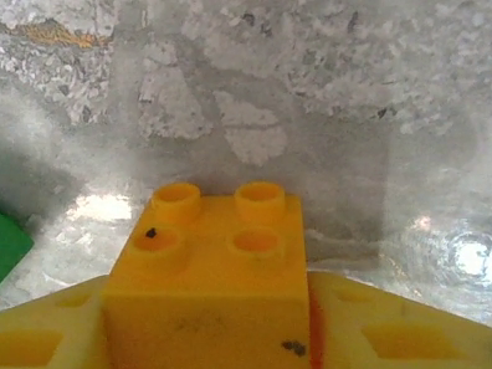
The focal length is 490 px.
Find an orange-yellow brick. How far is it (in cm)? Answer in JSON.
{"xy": [206, 285], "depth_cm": 7.4}
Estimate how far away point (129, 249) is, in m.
0.083
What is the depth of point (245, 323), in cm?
7.3
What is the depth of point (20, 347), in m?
0.072
